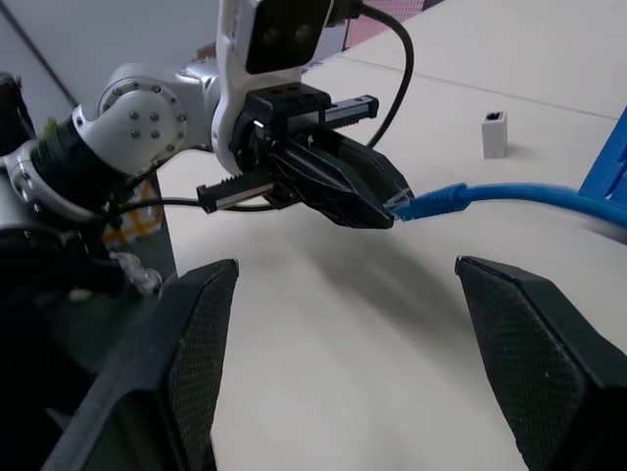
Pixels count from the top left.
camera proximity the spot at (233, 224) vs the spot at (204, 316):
spot at (204, 316)
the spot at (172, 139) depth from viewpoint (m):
0.253
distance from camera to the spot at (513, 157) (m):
0.320
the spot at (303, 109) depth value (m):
0.193
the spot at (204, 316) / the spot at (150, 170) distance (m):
0.227
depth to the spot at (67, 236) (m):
0.278
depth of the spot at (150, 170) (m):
0.272
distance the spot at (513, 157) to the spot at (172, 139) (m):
0.269
